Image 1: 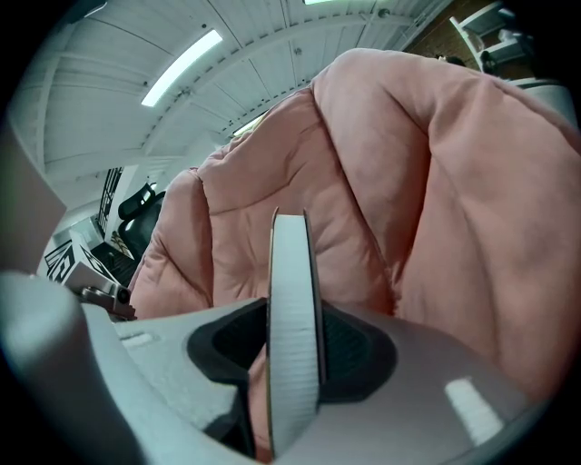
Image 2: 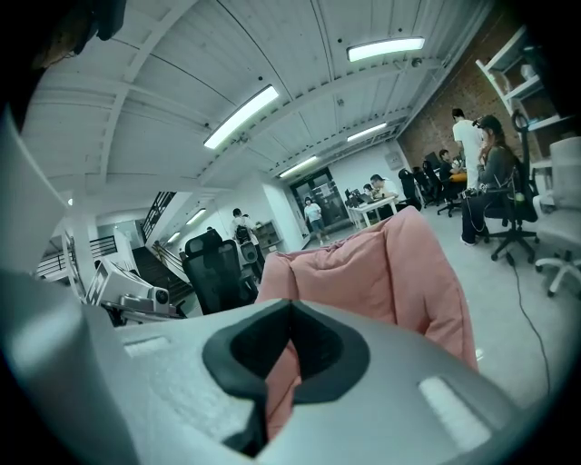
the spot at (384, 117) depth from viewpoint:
113.7 in
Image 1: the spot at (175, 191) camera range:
13.2 in
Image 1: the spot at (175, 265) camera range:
11.2 in
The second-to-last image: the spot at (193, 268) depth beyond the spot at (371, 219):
5.7 in
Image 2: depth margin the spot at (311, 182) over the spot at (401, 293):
180.2 in
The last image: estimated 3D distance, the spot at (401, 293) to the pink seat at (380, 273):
3.6 in
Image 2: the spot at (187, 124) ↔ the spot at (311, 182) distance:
163.6 in
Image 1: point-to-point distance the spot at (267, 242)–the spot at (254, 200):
3.9 in
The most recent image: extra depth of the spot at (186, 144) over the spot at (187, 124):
14.1 in
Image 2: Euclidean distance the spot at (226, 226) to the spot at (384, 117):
242.2 in
